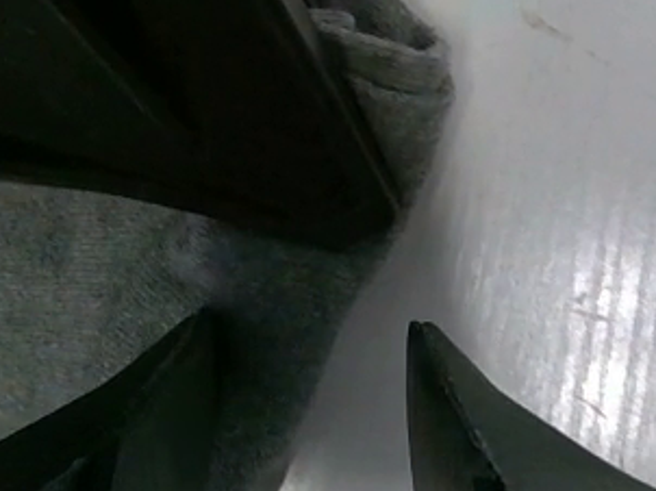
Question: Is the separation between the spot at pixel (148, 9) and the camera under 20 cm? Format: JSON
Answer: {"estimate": true}

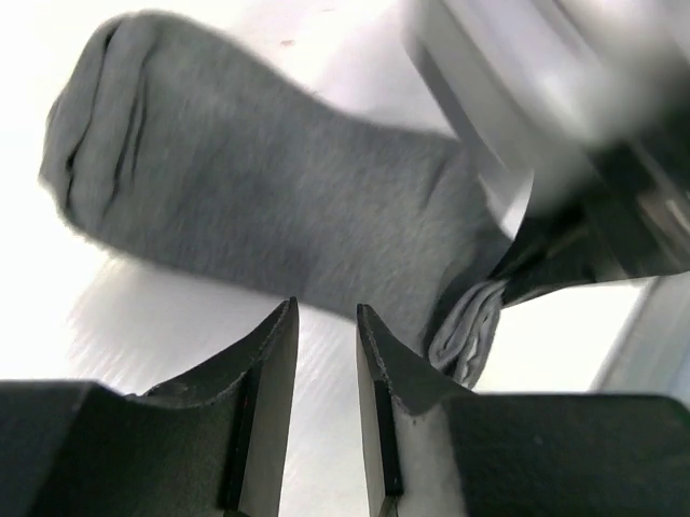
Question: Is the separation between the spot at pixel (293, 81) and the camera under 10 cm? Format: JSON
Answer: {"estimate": false}

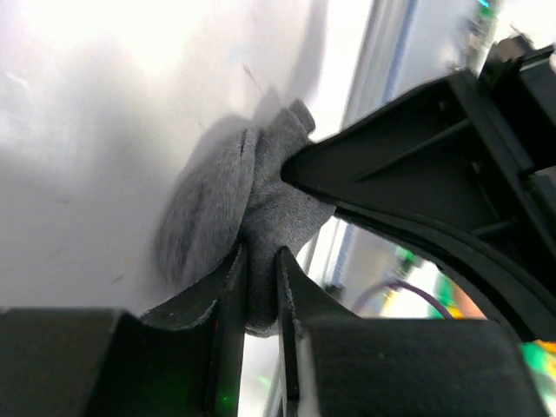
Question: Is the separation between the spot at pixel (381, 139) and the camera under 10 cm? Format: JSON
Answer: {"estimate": false}

